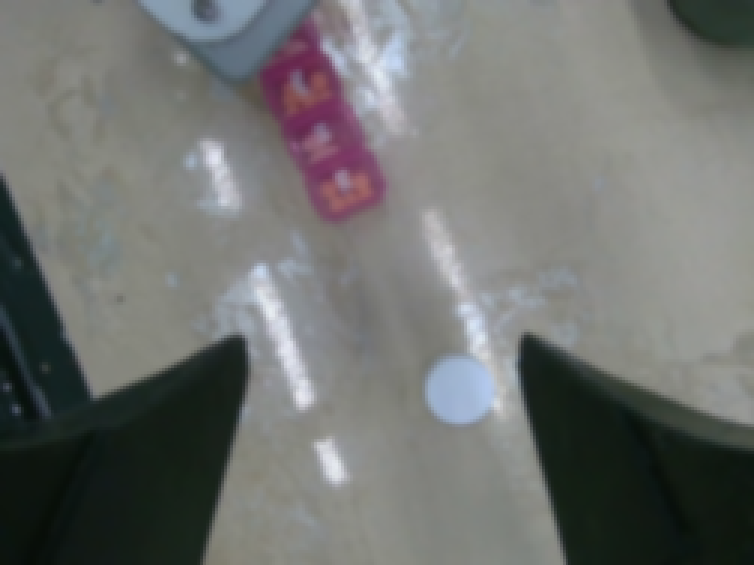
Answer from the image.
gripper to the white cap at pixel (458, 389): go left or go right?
right
